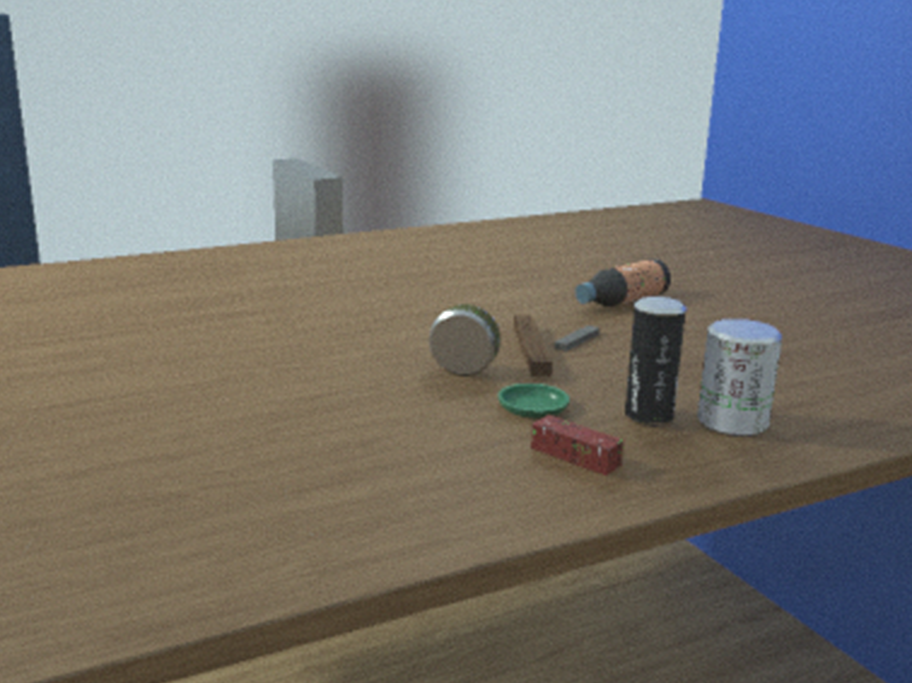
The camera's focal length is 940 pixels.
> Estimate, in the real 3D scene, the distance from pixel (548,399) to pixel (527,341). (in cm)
15.5 cm
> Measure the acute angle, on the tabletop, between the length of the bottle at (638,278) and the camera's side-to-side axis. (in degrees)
39°
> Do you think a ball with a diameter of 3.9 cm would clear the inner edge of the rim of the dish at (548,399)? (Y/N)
Y
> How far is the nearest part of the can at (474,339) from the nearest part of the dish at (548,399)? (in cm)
5.2 cm
